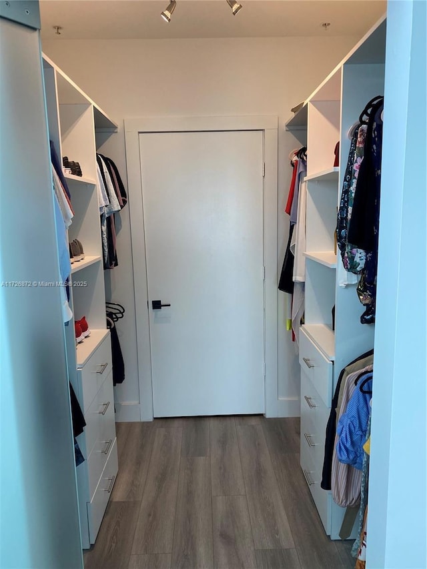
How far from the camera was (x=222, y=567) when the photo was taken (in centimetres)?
185

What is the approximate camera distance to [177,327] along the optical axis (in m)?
3.10

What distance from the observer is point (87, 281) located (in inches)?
92.7

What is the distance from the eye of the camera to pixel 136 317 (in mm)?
3057

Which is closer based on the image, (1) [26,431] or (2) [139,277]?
(1) [26,431]

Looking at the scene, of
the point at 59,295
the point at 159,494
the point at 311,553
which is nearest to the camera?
the point at 59,295

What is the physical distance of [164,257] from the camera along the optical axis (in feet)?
9.89

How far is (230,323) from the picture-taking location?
3111 mm

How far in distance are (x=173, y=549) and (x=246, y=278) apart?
5.79ft

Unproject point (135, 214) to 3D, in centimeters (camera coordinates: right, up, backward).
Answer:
(-56, 50, -294)

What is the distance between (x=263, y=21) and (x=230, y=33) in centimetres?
26

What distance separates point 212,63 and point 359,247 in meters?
1.90

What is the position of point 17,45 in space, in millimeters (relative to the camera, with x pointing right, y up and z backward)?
(-409, 498, -857)

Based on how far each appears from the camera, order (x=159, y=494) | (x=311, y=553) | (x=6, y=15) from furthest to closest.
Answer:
(x=159, y=494) > (x=311, y=553) > (x=6, y=15)

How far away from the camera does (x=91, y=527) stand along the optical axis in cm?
195

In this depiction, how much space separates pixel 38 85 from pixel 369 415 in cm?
153

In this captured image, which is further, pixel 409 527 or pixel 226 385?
pixel 226 385

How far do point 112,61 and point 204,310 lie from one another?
6.03 ft

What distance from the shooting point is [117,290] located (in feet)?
9.96

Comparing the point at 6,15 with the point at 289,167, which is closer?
the point at 6,15

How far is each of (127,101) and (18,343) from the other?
241 cm

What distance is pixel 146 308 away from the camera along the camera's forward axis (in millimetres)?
3057

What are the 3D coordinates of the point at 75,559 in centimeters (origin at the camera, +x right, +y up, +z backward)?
(-37, -73, -109)
